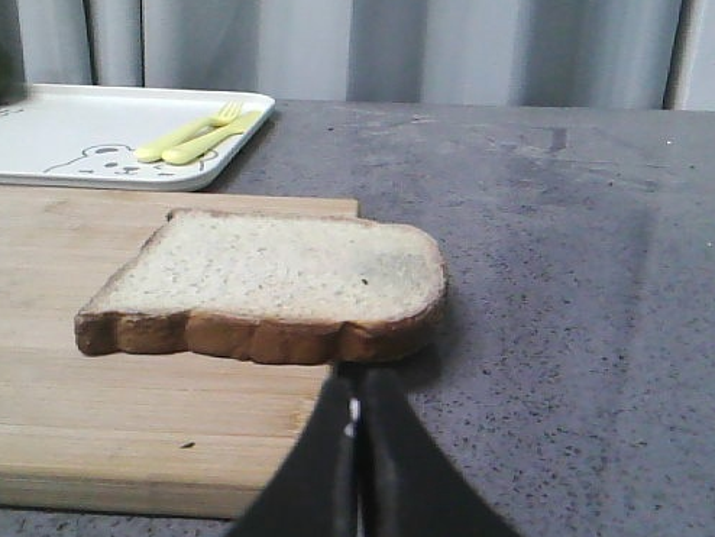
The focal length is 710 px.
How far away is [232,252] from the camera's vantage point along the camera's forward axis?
0.321 metres

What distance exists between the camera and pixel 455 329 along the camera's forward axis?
1.080 ft

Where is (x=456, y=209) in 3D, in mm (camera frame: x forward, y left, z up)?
(465, -65, 39)

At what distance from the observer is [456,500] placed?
77 mm

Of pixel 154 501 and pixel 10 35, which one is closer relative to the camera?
pixel 154 501

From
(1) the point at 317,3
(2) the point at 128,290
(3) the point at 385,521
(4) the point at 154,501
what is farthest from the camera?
(1) the point at 317,3

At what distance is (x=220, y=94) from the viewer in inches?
27.43

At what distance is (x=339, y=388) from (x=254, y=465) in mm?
126

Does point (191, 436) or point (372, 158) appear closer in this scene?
point (191, 436)

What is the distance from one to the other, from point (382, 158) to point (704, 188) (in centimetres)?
23.5

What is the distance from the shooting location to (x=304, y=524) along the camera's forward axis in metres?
0.074

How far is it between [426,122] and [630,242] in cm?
29.5

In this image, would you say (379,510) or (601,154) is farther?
(601,154)

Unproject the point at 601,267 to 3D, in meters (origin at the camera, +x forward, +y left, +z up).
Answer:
(0.391, -0.133, 0.001)

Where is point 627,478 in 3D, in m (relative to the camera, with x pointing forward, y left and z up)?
(0.244, -0.090, -0.070)

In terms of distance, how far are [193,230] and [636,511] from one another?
22.1cm

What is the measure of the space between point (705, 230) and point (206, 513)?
35.0cm

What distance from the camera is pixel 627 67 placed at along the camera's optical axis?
72.0cm

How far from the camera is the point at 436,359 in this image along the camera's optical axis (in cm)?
30.5

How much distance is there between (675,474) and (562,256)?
0.173 meters

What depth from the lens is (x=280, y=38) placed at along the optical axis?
0.770 m

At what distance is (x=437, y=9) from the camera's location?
28.84 inches

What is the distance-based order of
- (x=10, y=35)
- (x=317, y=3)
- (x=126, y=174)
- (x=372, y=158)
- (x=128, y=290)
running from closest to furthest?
(x=128, y=290) → (x=126, y=174) → (x=372, y=158) → (x=317, y=3) → (x=10, y=35)
